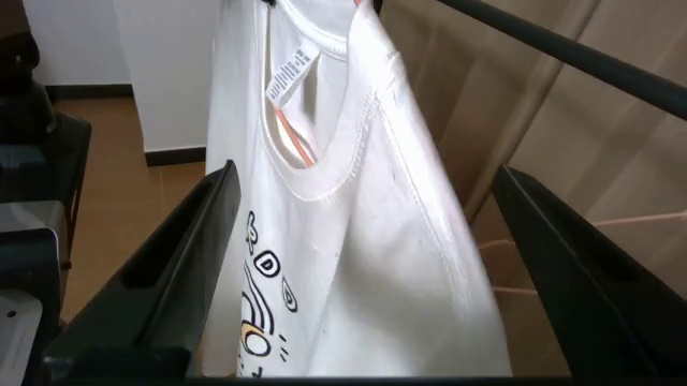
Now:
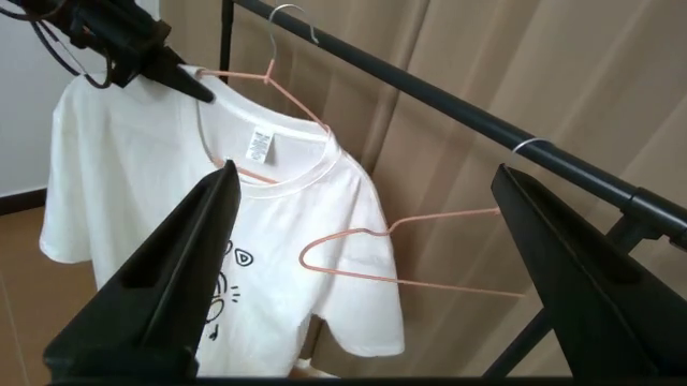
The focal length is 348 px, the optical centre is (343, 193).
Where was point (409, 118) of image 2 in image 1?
[563, 107]
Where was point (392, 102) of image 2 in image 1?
[544, 90]
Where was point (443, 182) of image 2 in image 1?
[596, 185]
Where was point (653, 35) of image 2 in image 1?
out of view
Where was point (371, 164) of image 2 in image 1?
[507, 158]
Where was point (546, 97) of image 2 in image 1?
out of view
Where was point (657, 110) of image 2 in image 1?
out of view
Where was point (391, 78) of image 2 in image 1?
[557, 50]
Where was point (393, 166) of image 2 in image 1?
[533, 162]
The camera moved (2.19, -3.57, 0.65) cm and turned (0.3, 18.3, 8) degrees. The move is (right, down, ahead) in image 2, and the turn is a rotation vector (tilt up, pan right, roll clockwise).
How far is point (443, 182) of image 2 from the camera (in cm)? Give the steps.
Match in image 1: (596, 185)
Lens distortion: small
With the camera's turn undone = (596, 185) rotated by (-0.3, -18.3, -8) degrees = (452, 165)
Parallax in y = 165 − 182 = -17 px
Pixels from centre = 165 − 193 = -28 px
Depth = (focal length × move down − pixels from centre × move ahead) / parallax = (348 × (-3.57) − (-28) × 0.65) / (-17) = (-1242.36 − (-18.2)) / (-17) = -1224.16 / (-17) = 72.0 cm
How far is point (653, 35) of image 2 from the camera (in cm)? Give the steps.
Match in image 1: out of view, so can't triangulate
Depth ≈ 42.4 cm
